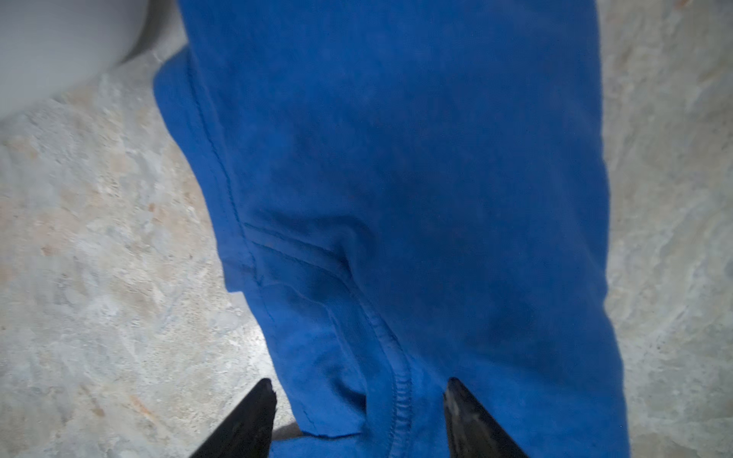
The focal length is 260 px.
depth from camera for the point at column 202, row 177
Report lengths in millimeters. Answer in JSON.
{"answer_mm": 133}
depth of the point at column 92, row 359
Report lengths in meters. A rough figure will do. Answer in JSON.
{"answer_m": 0.19}
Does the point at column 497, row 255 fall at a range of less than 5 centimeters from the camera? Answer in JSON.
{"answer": false}
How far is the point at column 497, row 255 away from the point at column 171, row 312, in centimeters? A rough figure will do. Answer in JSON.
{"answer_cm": 20}
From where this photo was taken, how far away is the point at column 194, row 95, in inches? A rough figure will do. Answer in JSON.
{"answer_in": 5}
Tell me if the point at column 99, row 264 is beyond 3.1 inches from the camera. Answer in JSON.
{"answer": true}
